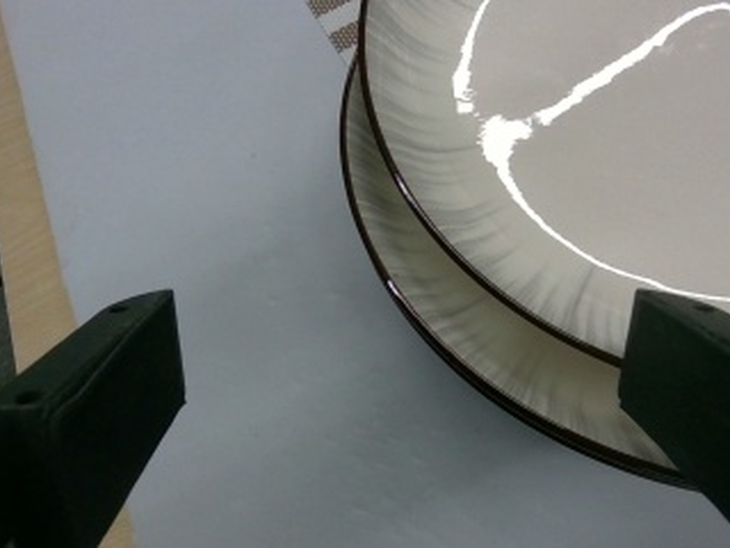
**Question:** Identify whichever of the point at (119, 234) and the point at (598, 323) lies farther from the camera. Answer in a sentence.
**Answer:** Out of the point at (119, 234) and the point at (598, 323), the one further from the camera is the point at (119, 234).

**Question:** Give the depth of the point at (466, 211) relative to the camera. Answer in a sentence.
**Answer:** The camera is separated from the point at (466, 211) by 144 millimeters.

**Question:** camera distance: the point at (555, 448) less than the point at (249, 158)? Reply YES or NO.
**Answer:** YES

**Question:** Estimate the camera's range to the point at (169, 480). Answer in a sentence.
**Answer:** Measured from the camera, the point at (169, 480) is 146 millimeters away.

**Question:** For the log: distance between the point at (466, 211) and the point at (249, 158)? Answer in a sentence.
**Answer:** The point at (249, 158) lies at a distance from the point at (466, 211) of about 86 millimeters.

